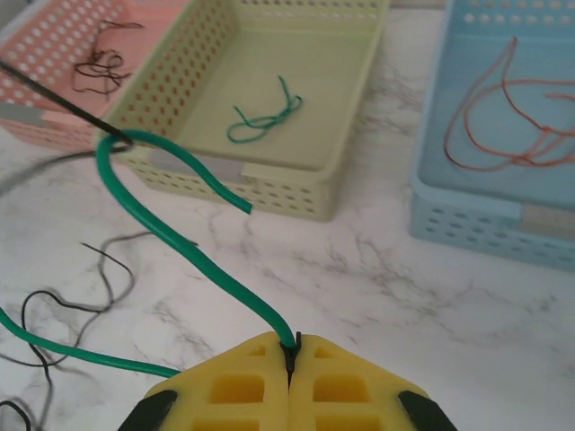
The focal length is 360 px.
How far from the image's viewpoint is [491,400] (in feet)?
0.74

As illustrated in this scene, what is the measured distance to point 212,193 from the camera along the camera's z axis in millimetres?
323

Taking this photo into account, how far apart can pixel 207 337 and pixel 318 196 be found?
141mm

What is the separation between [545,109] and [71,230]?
1.562ft

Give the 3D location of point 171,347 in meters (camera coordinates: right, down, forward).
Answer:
(-0.093, 0.103, 0.281)

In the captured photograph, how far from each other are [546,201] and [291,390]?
305 millimetres

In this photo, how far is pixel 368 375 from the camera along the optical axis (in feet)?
0.23

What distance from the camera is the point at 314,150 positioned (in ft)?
1.15

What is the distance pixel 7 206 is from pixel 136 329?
236mm

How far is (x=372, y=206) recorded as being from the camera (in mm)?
313

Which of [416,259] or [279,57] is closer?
[416,259]

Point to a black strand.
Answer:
[63, 103]

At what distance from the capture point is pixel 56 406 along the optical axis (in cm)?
27.3

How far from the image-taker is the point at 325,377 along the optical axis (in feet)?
0.23

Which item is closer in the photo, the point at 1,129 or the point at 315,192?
the point at 315,192

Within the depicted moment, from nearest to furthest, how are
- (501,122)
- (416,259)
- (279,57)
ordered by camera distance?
1. (416,259)
2. (501,122)
3. (279,57)

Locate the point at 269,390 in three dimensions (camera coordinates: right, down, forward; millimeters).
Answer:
(-3, 32, 65)

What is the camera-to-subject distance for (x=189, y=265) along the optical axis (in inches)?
12.41
